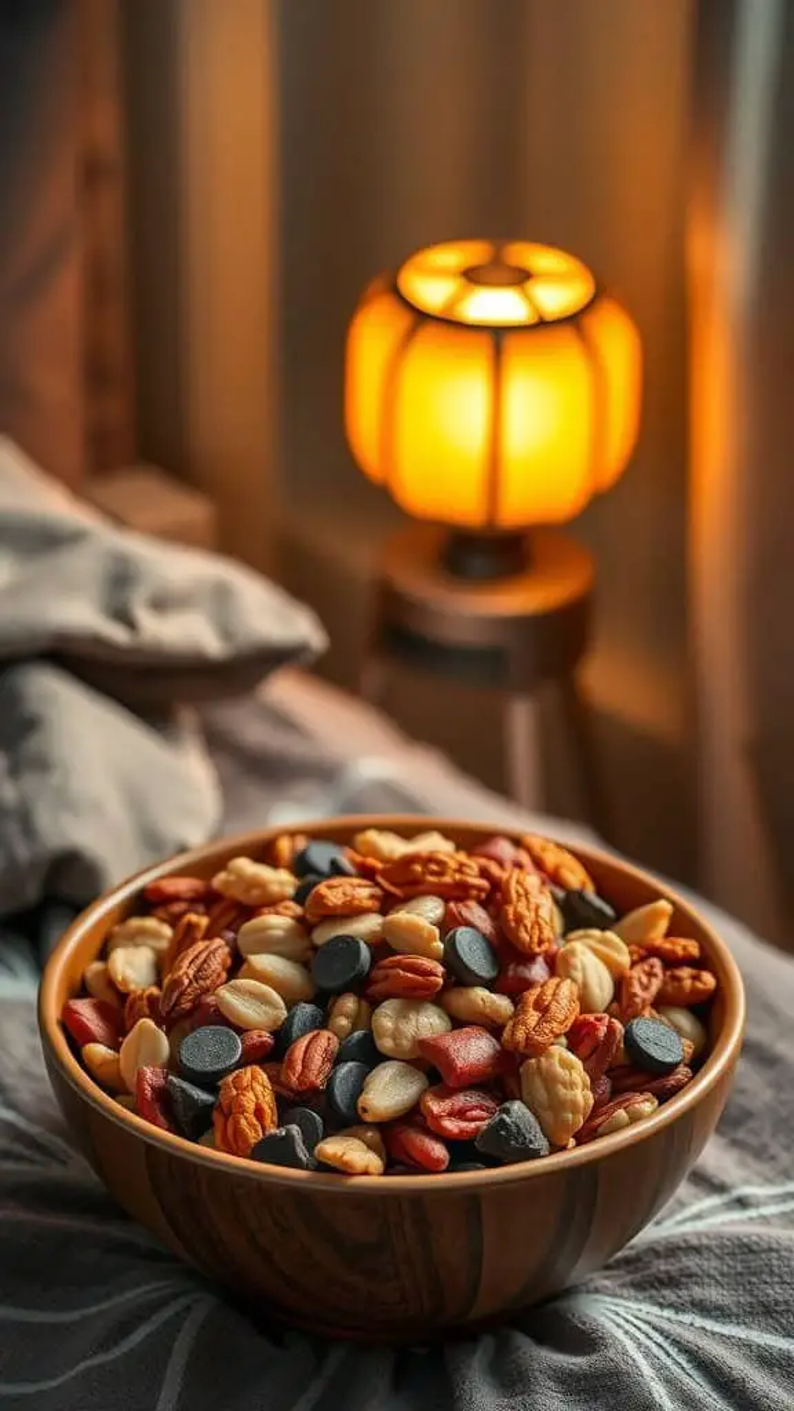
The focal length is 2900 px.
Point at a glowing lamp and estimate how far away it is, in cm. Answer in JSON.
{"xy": [492, 393], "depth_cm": 159.2}
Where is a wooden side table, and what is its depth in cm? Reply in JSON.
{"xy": [495, 644], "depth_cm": 168.9}
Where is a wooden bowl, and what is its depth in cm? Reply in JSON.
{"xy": [390, 1217], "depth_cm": 93.3}
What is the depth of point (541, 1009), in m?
0.982
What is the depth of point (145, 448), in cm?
212.0
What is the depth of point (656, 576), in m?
1.866
